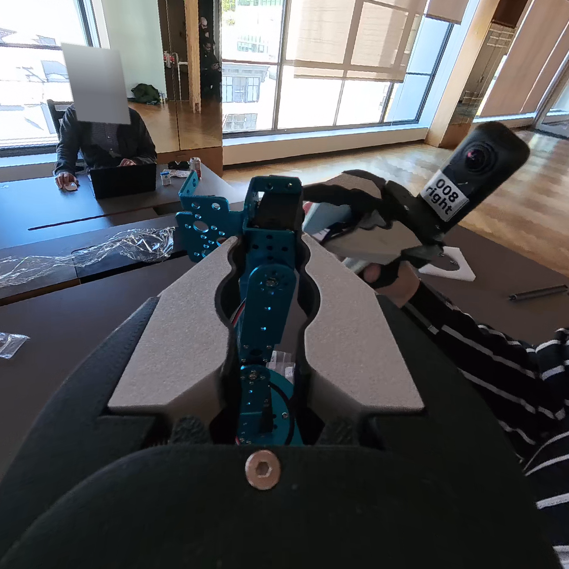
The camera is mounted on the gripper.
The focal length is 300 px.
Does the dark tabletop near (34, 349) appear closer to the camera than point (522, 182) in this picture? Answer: Yes.
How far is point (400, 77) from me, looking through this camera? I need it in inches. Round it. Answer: Approximately 190 inches.
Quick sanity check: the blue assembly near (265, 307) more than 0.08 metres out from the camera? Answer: Yes.
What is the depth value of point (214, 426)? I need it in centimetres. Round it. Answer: Point (214, 426) sits about 27 centimetres away.
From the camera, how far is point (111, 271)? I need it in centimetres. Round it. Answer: 56 centimetres from the camera.
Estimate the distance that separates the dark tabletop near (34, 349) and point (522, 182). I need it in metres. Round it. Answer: approx 6.00 metres
